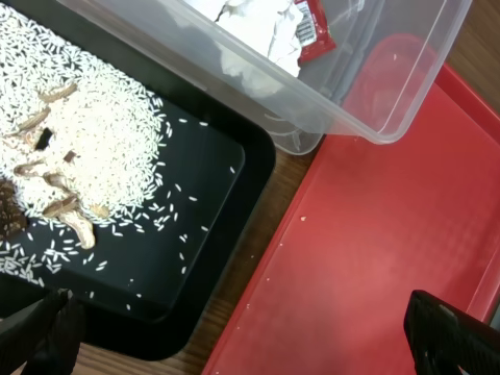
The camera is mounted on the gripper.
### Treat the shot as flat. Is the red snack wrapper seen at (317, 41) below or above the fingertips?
Above.

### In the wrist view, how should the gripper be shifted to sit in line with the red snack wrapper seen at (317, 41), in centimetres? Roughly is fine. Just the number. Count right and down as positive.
[6, -6]

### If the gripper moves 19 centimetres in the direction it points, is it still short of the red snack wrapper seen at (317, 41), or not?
Yes.

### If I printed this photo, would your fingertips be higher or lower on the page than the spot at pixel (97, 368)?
Higher.

